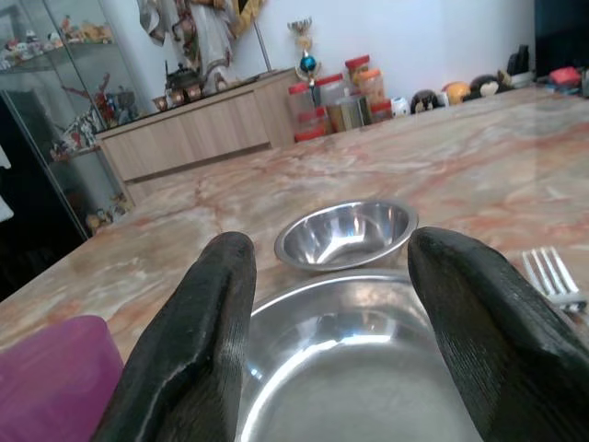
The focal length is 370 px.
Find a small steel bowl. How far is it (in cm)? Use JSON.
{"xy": [347, 232], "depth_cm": 36.1}
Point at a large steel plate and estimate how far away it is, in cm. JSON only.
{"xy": [368, 358], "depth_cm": 23.7}
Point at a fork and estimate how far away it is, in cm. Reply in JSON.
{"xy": [551, 274], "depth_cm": 26.1}
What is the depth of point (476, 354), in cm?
7.0
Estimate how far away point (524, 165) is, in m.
0.448
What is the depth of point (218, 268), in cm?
7.5
